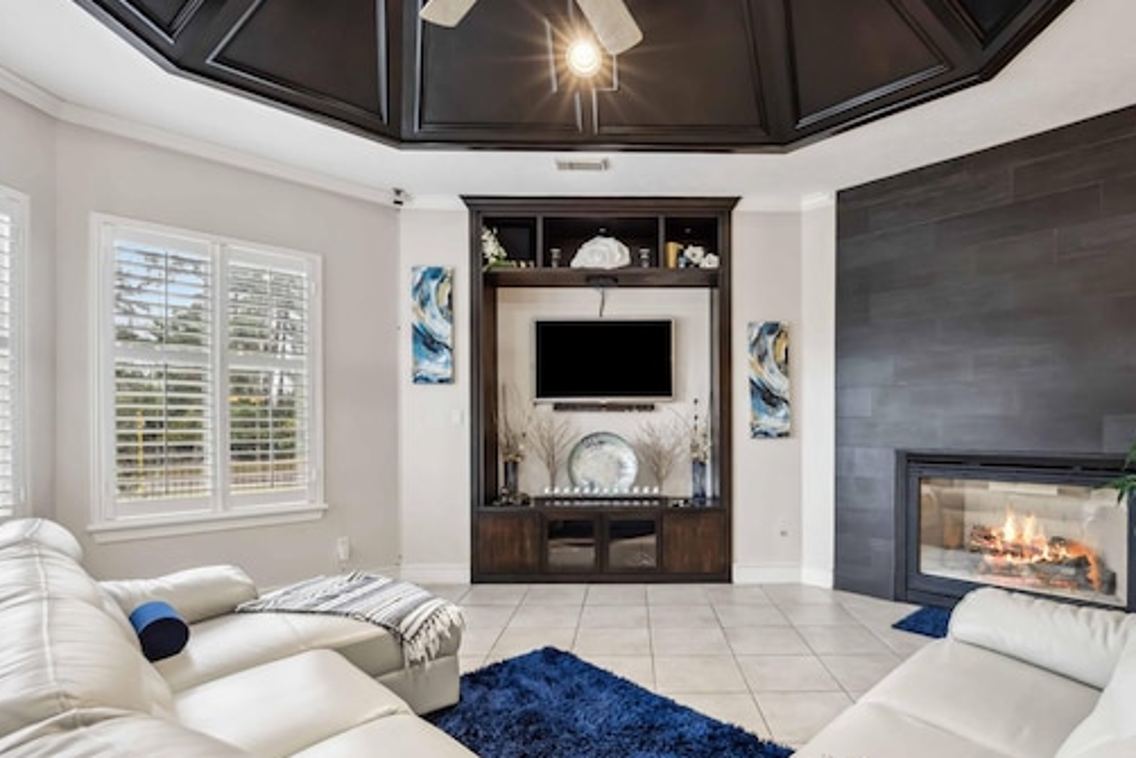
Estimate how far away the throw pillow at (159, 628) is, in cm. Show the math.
Opposite edges: (148, 601), (172, 657)
Physical span ≈ 18.3 cm
Span in pixels = √((172 - 148)² + (657 - 601)²) = 61 px
Focal length ≈ 560 px
Distance from the camera = focal length × physical span / span in pixels = 560 × 18.3 / 61 = 168.0 cm
